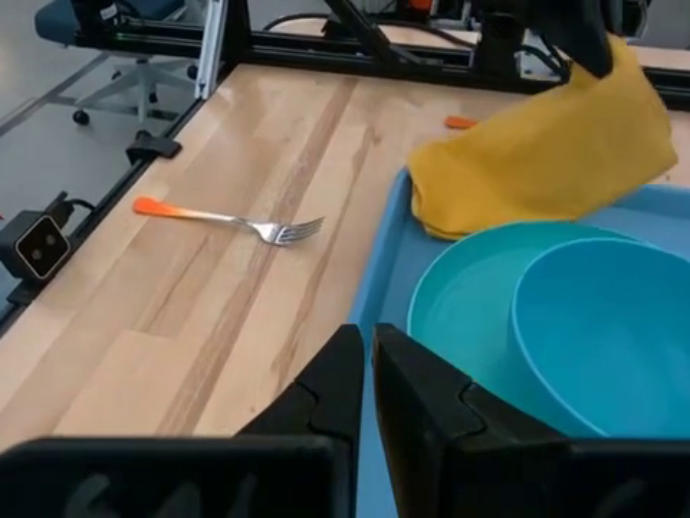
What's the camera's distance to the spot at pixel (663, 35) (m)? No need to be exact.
2.49m
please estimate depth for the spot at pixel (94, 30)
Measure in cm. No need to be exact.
71cm
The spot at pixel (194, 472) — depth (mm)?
34mm
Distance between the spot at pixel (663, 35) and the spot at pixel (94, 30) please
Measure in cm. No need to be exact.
283cm
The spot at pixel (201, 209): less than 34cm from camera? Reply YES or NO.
NO
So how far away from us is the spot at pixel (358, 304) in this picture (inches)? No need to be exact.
14in
